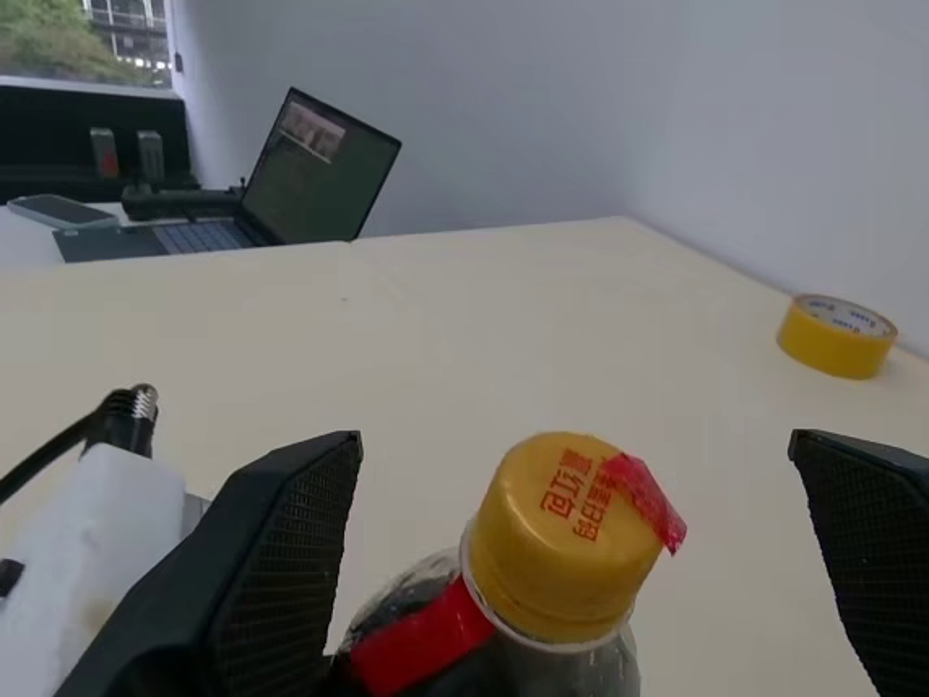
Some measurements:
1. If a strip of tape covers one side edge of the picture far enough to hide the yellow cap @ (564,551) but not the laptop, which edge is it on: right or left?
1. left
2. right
2
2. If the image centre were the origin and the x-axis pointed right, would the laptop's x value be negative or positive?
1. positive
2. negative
2
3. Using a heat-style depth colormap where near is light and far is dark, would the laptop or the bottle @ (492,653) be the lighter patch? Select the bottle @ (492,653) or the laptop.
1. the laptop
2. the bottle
2
